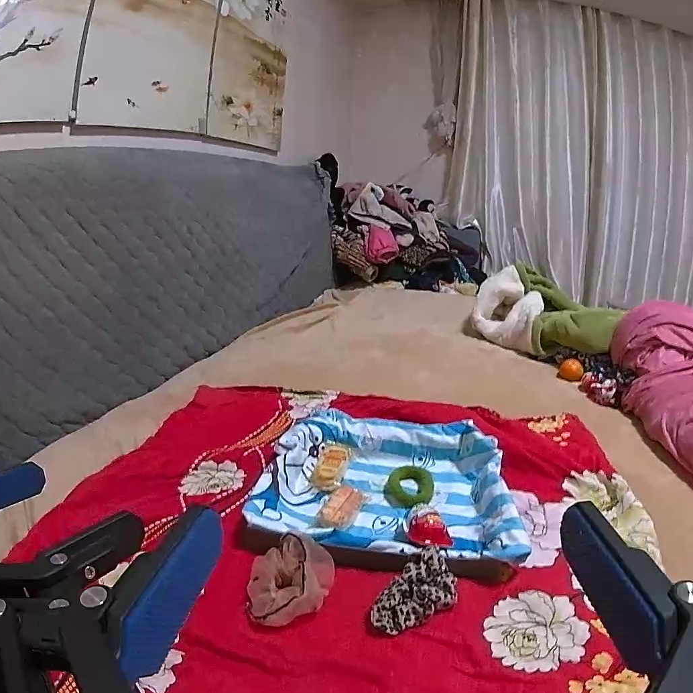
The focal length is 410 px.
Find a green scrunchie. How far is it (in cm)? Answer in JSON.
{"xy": [425, 486], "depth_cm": 55.3}
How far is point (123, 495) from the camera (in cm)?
48.3
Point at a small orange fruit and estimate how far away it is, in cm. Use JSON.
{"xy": [571, 370], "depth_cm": 99.9}
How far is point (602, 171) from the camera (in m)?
2.183
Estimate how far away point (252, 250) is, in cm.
128.7
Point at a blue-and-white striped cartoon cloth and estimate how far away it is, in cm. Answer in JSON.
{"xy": [474, 500], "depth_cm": 55.3}
